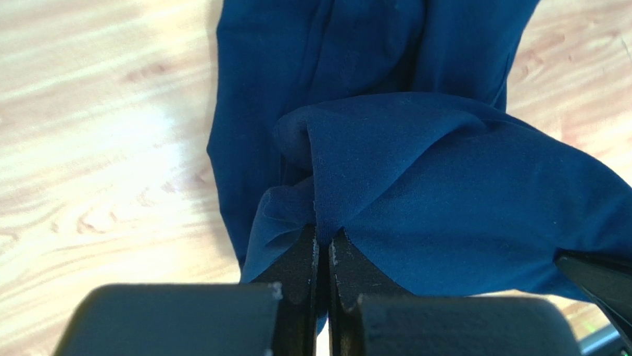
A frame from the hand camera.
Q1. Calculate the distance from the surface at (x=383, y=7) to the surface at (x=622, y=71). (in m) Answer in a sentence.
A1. The straight-line distance between the surface at (x=383, y=7) and the surface at (x=622, y=71) is 0.233 meters.

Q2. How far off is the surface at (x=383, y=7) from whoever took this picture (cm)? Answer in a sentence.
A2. The range from the camera to the surface at (x=383, y=7) is 20.8 centimeters.

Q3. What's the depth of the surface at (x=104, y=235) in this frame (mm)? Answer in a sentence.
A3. The surface at (x=104, y=235) has a depth from the camera of 213 millimeters.

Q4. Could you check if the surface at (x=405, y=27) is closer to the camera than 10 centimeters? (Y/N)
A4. N

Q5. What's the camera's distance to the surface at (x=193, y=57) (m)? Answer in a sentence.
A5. In camera coordinates, the surface at (x=193, y=57) has a depth of 0.192 meters.

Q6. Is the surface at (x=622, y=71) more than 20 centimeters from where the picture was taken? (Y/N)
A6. Y

